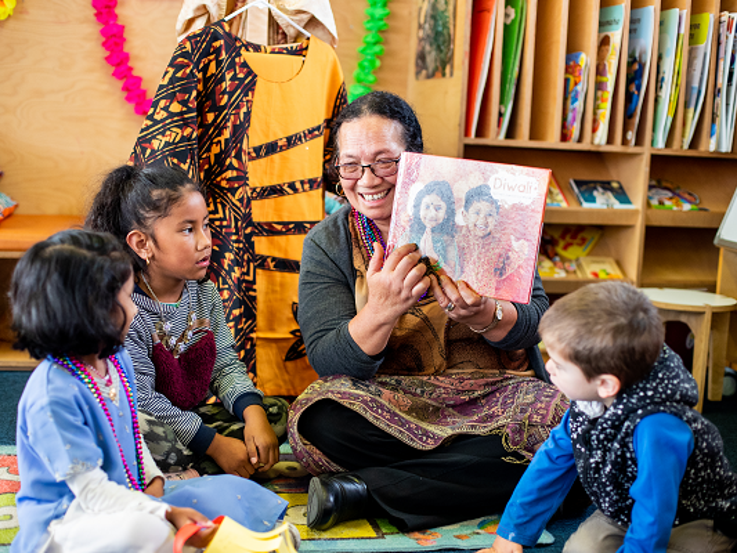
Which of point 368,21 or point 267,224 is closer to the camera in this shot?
point 267,224

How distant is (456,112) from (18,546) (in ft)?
6.66

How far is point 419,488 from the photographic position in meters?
1.42

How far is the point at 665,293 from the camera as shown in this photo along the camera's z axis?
2.47 metres

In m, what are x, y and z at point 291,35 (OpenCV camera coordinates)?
(-0.27, -0.85, 2.43)

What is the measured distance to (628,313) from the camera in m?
0.98

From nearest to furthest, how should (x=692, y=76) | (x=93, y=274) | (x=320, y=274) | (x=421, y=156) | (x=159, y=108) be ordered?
(x=93, y=274)
(x=421, y=156)
(x=320, y=274)
(x=159, y=108)
(x=692, y=76)

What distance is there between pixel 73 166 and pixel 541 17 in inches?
76.8

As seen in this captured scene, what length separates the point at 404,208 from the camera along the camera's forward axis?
1.39m

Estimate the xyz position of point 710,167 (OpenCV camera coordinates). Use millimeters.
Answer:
(1517, -482, 3097)

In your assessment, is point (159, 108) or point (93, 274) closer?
point (93, 274)

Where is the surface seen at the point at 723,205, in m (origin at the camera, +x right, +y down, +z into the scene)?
(1.53, -0.31, 3.00)

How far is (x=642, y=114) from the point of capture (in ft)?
8.96

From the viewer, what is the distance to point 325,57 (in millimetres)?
2277

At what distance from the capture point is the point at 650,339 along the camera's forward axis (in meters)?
0.98

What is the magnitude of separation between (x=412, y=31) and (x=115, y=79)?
1.25 metres

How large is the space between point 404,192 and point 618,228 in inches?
70.8

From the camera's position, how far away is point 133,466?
1061mm

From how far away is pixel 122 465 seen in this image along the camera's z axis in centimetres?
101

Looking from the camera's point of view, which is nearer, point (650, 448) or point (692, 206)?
point (650, 448)

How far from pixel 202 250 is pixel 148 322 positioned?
192mm

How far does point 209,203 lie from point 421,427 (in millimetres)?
1093

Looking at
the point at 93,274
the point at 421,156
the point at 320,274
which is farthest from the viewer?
the point at 320,274
